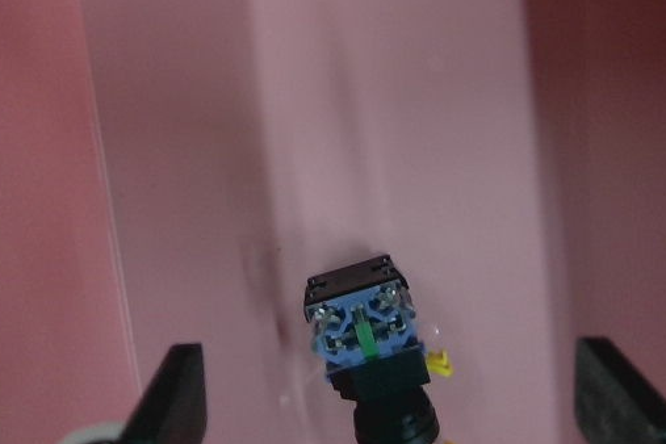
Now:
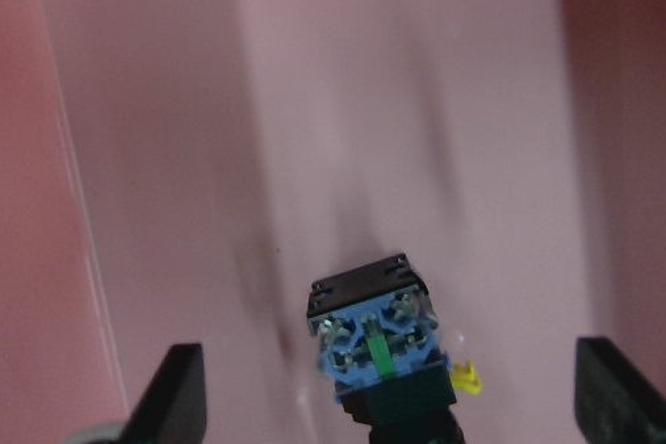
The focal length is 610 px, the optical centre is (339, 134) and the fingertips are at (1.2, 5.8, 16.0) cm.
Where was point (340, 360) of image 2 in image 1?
[331, 343]
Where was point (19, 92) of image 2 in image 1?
[61, 104]
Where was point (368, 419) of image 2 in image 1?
[354, 396]
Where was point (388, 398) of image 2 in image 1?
[371, 377]
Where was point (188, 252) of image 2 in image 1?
[200, 249]
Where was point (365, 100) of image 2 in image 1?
[359, 120]
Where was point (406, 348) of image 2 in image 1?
[388, 334]
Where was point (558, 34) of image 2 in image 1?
[526, 70]
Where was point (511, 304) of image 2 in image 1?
[480, 301]
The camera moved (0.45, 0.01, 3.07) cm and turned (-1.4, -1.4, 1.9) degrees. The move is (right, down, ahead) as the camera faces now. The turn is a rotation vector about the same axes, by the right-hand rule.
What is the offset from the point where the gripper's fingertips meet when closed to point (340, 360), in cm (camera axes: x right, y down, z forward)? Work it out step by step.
Same point in image 1: (331, 343)
Lens distortion: small
With the camera's turn undone = (331, 343) rotated by (1.4, 1.4, -1.9) degrees = (353, 326)
Disparity in y = 326 - 360 = -34 px
Pixels from centre = 326 - 134 = 192 px
Depth = (focal length · move down - pixels from centre · move ahead) / disparity = (610 · 0.01 - 192 · 3.07) / (-34) = (6.1 - 589.44) / (-34) = -583.34 / (-34) = 17.2 cm
Right of the camera = (x - centre x) · depth / focal length = (340 - 339) · 17.2 / 610 = 0.0 cm
Down from the camera = (y - centre y) · depth / focal length = (360 - 134) · 17.2 / 610 = 6.4 cm
Offset = (right, down, depth) - fingertips = (0.0, 6.4, 17.2) - (1.2, 5.8, 16.0) = (-1.2, 0.6, 1.2) cm
Between the fingers? maybe
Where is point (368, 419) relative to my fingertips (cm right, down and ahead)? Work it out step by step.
Same point in image 1: (354, 396)
Lens distortion: small
With the camera's turn undone = (354, 396) rotated by (1.4, 1.4, -1.9) degrees = (377, 378)
Disparity in y = 378 - 419 = -41 px
Pixels from centre = 378 - 134 = 244 px
Depth = (focal length · move down - pixels from centre · move ahead) / disparity = (610 · 0.01 - 244 · 3.07) / (-41) = (6.1 - 749.08) / (-41) = -742.98 / (-41) = 18.1 cm
Right of the camera = (x - centre x) · depth / focal length = (368 - 339) · 18.1 / 610 = 0.9 cm
Down from the camera = (y - centre y) · depth / focal length = (419 - 134) · 18.1 / 610 = 8.5 cm
Offset = (right, down, depth) - fingertips = (0.9, 8.5, 18.1) - (1.2, 5.8, 16.0) = (-0.3, 2.7, 2.1) cm
Between the fingers? no
